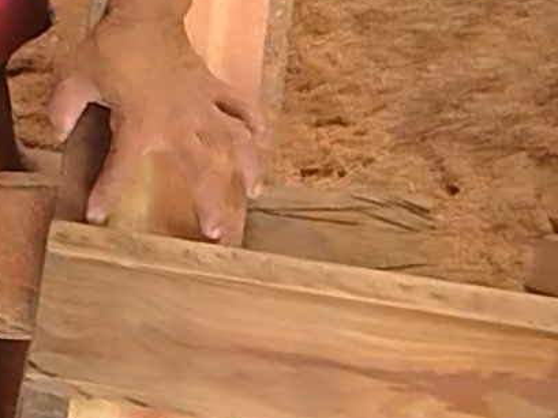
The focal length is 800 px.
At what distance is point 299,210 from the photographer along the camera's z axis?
654 mm

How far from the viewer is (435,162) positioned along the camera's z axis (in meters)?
0.97

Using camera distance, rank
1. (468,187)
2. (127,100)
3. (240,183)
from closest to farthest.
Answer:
(127,100), (240,183), (468,187)

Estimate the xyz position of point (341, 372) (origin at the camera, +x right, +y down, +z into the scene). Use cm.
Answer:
(3.9, 11.1, 57.0)

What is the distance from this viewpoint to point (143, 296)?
0.55 metres

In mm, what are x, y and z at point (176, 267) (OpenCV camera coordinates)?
(-73, 41, 557)

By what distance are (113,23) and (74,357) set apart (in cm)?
22.9

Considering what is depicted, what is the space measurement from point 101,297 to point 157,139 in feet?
0.38

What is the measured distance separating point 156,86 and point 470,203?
51.7 cm

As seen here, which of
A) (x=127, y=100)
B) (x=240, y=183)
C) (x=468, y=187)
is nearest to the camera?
(x=127, y=100)

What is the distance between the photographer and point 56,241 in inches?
21.27

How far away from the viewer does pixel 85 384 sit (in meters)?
0.53

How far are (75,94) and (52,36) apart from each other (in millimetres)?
790

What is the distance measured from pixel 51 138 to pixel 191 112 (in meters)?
0.75

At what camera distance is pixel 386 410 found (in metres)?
0.57

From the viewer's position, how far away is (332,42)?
94.5 cm

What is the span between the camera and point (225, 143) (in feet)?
1.84

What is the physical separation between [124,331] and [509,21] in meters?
0.64

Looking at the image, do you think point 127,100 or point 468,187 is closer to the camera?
point 127,100

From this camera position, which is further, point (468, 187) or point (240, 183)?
point (468, 187)

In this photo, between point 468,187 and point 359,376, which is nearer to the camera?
point 359,376

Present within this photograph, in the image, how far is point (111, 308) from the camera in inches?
21.40

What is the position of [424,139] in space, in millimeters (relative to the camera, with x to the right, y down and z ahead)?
(165, -83, 985)
